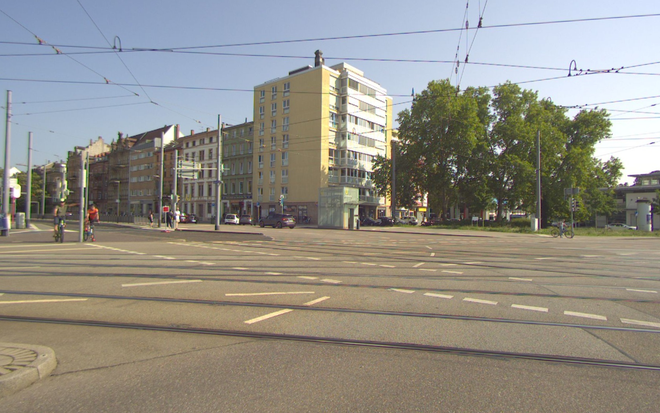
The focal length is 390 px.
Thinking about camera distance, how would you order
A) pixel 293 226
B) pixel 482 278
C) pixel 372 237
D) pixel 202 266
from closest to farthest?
pixel 482 278 → pixel 202 266 → pixel 372 237 → pixel 293 226

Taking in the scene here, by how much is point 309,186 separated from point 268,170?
32.2 feet

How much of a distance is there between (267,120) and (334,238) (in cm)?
4636

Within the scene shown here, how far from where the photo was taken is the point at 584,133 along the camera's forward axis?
55528mm

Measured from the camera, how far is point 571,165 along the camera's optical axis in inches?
2081

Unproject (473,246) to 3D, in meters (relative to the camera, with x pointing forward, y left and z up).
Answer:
(18.18, -6.66, -1.76)

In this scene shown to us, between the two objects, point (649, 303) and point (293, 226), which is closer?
point (649, 303)

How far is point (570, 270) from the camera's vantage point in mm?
10314

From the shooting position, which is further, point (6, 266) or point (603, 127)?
point (603, 127)

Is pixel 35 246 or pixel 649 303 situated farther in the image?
pixel 35 246

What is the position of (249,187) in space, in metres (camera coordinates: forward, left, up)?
(66.73, 14.14, 3.28)

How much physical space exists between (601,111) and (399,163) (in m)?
31.2

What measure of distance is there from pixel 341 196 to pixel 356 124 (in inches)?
982

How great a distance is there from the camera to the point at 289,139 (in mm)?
60600

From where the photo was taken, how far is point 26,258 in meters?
10.5

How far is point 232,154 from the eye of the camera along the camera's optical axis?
70.0 m

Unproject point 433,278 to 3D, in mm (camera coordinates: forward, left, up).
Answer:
(8699, -2306, -1528)

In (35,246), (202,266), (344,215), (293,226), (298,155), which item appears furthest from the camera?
(298,155)

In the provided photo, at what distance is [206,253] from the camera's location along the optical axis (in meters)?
12.8

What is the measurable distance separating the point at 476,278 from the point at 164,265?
7.63m

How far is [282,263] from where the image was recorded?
10.5m

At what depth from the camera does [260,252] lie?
44.1 feet

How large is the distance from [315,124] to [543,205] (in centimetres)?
3721
